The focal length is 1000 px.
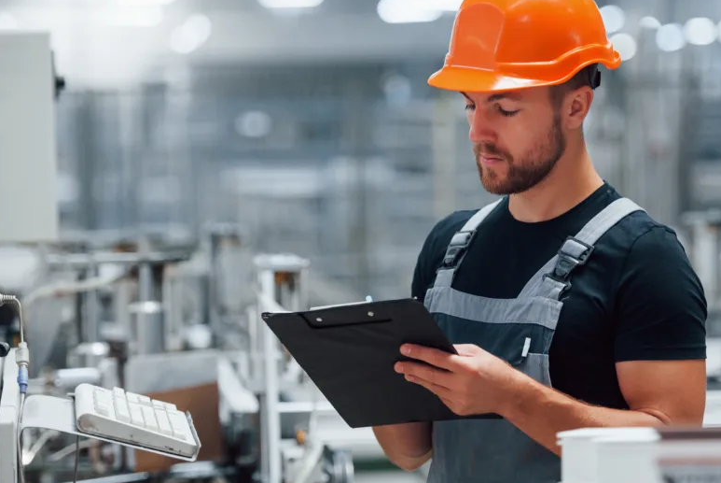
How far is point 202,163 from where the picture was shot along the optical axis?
6560 millimetres

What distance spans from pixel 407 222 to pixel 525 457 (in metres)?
5.22

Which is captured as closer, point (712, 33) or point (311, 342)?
point (311, 342)

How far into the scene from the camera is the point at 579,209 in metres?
1.47

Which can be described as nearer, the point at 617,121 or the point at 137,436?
the point at 137,436

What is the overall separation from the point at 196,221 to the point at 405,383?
536 centimetres

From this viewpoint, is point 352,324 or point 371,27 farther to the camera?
point 371,27

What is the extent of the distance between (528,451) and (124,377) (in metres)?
2.51

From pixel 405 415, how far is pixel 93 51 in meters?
5.55

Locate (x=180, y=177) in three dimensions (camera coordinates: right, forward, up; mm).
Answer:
(-1179, 6572, 422)

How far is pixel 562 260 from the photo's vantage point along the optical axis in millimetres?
1401

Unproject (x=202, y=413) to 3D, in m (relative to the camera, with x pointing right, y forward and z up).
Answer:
(-0.54, 3.45, -0.59)

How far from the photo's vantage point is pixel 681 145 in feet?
21.0

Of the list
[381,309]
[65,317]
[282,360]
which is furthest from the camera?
[65,317]

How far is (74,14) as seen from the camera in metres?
6.45

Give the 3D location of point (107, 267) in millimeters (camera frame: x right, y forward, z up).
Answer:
(-1439, 5719, -149)

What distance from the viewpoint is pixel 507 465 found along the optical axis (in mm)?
1425

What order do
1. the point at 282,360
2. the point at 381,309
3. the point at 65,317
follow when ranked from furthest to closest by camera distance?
1. the point at 65,317
2. the point at 282,360
3. the point at 381,309

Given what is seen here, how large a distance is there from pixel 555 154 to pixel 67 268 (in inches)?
170

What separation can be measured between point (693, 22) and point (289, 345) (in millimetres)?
5722

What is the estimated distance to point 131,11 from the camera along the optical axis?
645 cm

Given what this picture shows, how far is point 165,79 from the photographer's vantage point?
6.49 m

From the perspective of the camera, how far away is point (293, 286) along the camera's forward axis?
3715 millimetres
